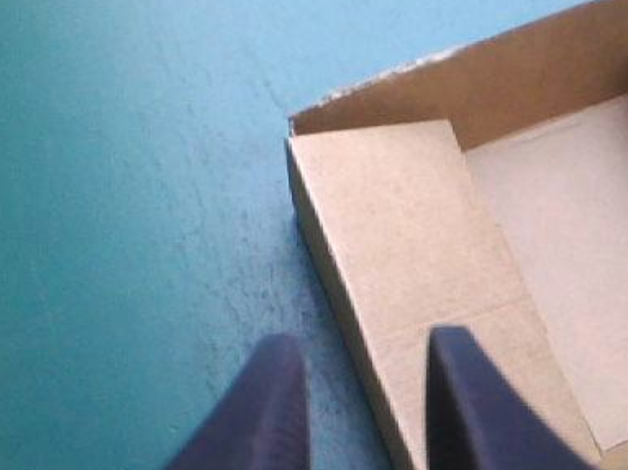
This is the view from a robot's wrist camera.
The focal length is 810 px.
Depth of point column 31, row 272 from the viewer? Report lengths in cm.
45.8cm
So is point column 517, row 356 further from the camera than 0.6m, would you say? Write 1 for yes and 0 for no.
0
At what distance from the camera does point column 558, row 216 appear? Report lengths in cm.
46.3cm
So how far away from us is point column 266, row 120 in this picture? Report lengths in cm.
48.5cm
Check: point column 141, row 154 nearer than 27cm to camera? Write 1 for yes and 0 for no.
0
